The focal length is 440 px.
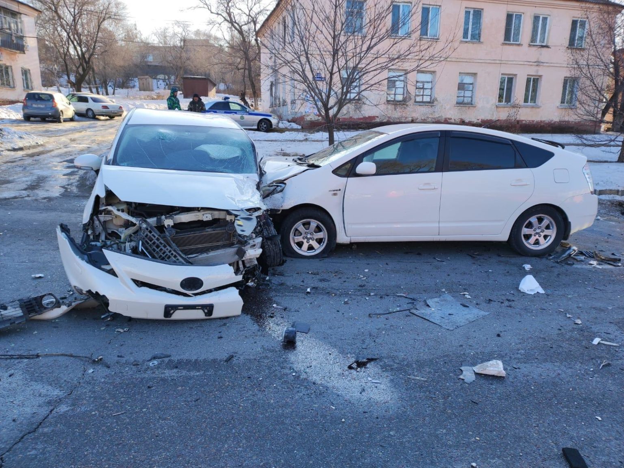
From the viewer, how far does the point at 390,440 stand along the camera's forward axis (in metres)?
2.75

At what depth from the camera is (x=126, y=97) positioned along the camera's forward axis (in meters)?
46.0

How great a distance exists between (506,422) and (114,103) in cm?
3049

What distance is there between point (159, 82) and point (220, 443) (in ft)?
264

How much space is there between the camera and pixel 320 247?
5.86 meters

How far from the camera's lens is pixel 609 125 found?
55.1ft

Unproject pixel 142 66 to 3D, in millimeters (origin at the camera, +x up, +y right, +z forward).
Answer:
(29432, -29676, 77249)

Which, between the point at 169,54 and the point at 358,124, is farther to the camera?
the point at 169,54

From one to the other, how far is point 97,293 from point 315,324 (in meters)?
1.94

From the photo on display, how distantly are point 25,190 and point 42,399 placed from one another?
7.88 meters

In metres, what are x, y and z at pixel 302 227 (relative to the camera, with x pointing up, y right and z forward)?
(0.09, -0.12, 5.79)

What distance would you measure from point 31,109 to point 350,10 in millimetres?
20744

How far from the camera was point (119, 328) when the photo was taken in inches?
156

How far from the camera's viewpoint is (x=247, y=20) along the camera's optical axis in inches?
1191

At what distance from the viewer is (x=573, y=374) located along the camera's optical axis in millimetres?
3539

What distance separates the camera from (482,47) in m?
23.7

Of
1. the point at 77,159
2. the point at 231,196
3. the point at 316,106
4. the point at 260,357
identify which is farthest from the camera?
the point at 316,106

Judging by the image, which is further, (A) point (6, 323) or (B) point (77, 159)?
(B) point (77, 159)

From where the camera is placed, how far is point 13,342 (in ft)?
12.0

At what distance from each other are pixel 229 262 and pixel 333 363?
1.45 m

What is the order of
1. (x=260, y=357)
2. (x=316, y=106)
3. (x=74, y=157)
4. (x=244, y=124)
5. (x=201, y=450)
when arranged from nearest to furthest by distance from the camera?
(x=201, y=450)
(x=260, y=357)
(x=316, y=106)
(x=74, y=157)
(x=244, y=124)

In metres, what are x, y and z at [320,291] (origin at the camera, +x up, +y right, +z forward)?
(-0.64, 0.10, 4.93)

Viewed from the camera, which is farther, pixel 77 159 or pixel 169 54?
pixel 169 54
